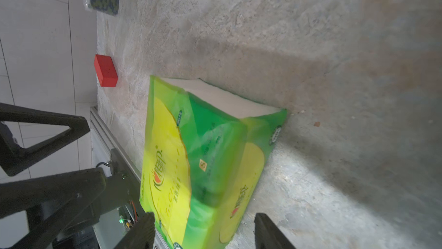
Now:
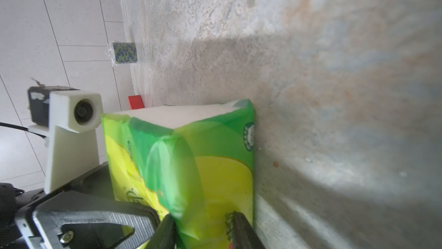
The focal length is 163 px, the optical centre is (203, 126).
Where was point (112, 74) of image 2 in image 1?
[67, 22]
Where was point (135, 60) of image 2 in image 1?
[115, 12]
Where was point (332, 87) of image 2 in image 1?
[393, 62]
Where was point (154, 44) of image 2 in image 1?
[160, 0]
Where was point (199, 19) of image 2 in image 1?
out of view
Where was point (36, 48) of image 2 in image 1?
out of view
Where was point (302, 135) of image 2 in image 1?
[353, 98]
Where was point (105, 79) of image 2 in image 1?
[57, 25]
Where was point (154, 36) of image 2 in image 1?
out of view
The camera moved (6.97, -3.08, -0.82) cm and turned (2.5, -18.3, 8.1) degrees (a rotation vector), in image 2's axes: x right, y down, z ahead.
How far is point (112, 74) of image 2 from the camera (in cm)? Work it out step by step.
Same point in image 1: (67, 22)
Lens distortion: small, but non-square pixels can throw off triangulation
Estimated depth ≈ 54.8 cm
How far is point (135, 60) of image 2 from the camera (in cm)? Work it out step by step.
Same point in image 1: (115, 12)
Lens distortion: small, but non-square pixels can throw off triangulation
Estimated depth ≈ 38.6 cm
